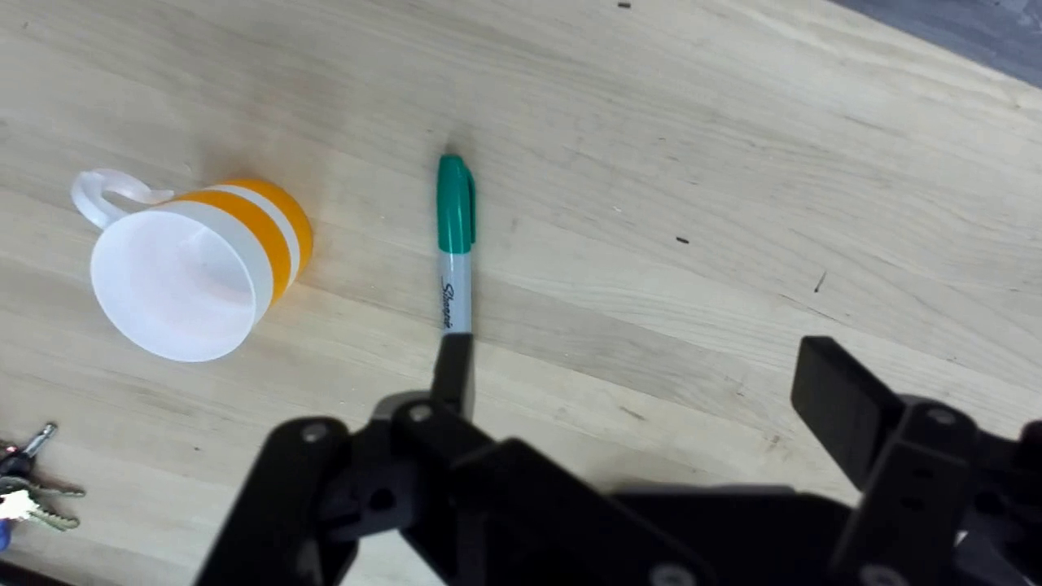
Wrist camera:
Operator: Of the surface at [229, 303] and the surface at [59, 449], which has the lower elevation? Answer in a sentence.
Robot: The surface at [59, 449] is lower.
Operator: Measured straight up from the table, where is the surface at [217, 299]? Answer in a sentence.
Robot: Its height is 27 millimetres.
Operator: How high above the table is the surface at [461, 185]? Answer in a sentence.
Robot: Its height is 16 millimetres.
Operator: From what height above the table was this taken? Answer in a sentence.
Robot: The camera is at 326 millimetres.
